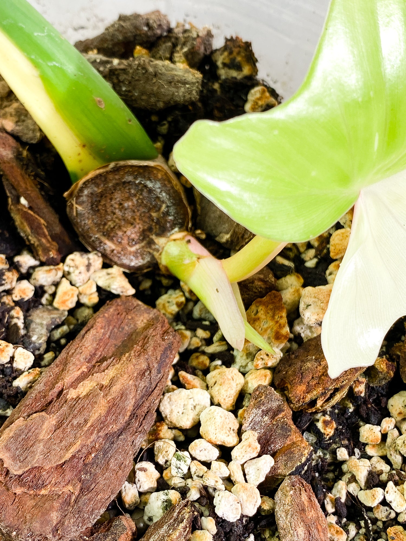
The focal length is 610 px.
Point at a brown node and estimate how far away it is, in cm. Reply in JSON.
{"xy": [129, 211], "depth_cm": 13.3}
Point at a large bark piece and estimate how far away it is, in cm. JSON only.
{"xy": [275, 433], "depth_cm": 11.6}
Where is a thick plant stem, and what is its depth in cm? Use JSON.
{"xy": [251, 258], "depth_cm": 11.9}
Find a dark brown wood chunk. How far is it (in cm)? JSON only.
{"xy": [149, 80], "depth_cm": 14.0}
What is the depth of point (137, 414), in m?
0.11
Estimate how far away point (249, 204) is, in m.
0.09
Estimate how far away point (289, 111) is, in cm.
8.7
